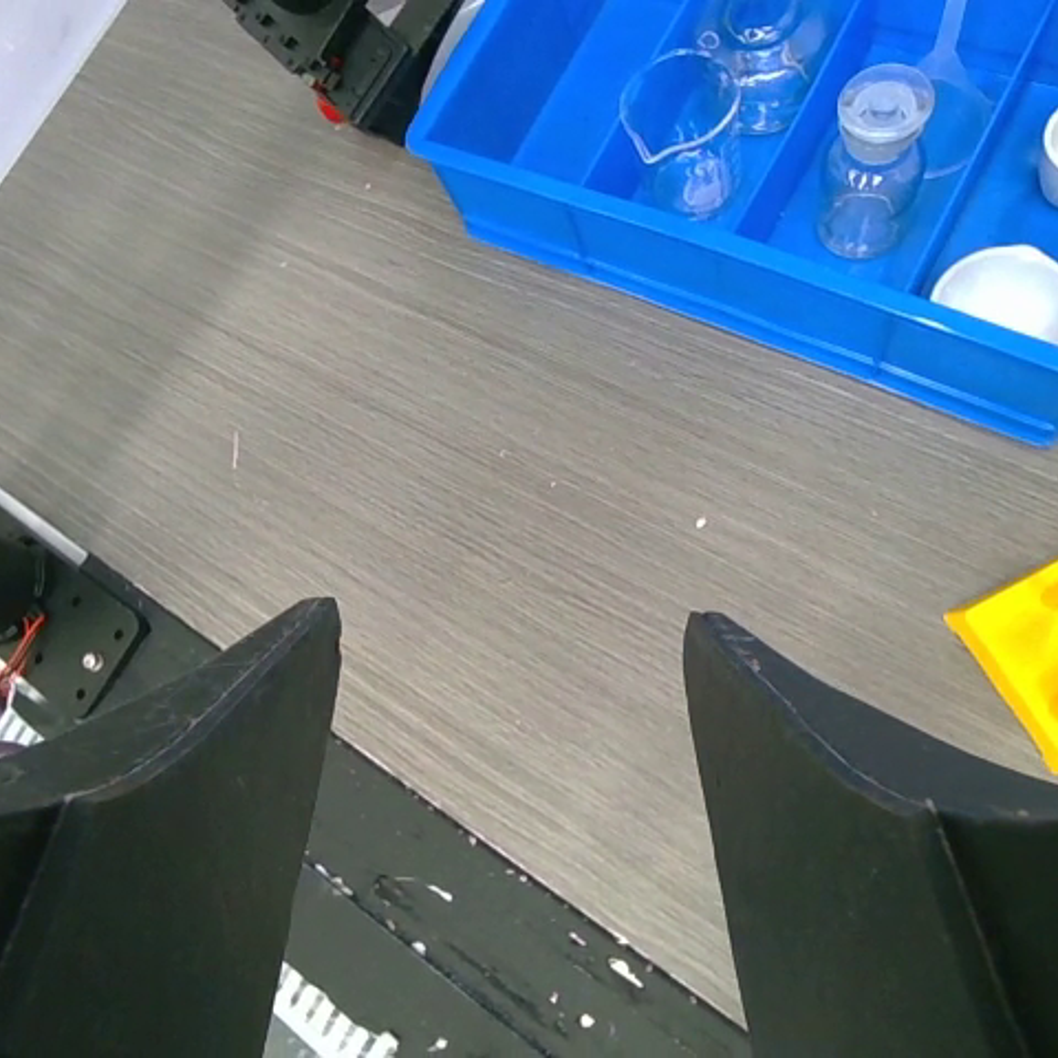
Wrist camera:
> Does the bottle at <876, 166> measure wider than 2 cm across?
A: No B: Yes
B
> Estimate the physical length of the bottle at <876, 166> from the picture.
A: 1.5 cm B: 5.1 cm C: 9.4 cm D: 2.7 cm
C
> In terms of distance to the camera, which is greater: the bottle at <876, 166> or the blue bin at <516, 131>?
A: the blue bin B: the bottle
A
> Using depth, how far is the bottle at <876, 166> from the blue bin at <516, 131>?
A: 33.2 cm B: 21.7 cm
B
